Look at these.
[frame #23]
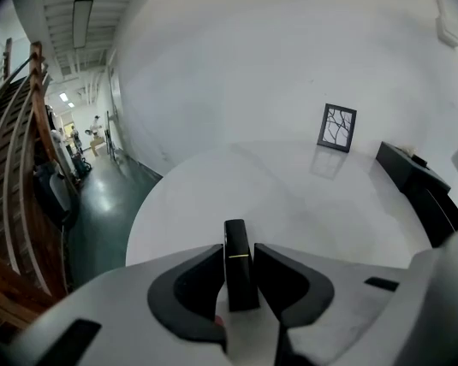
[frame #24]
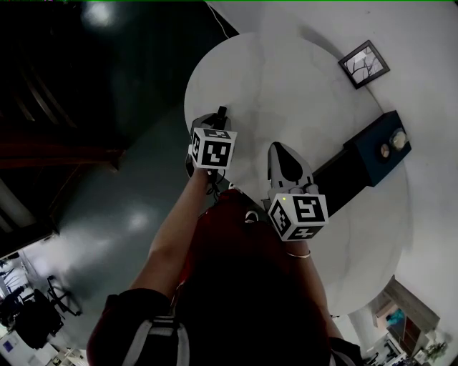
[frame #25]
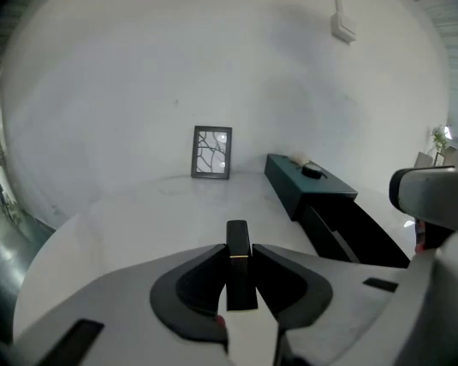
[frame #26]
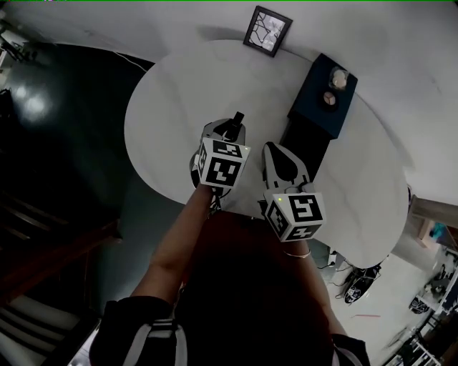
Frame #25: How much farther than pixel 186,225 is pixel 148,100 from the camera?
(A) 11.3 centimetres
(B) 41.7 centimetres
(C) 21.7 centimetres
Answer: A
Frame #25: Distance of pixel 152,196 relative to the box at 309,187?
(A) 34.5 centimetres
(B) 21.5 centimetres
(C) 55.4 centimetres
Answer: A
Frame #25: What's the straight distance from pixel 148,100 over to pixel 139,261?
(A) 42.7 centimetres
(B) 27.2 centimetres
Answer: A
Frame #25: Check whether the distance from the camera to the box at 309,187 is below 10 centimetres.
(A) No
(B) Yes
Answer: A
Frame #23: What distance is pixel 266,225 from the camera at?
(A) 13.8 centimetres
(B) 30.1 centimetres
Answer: A
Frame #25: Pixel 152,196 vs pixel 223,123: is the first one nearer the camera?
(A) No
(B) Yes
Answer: B
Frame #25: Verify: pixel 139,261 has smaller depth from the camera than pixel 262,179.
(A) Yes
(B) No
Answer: A
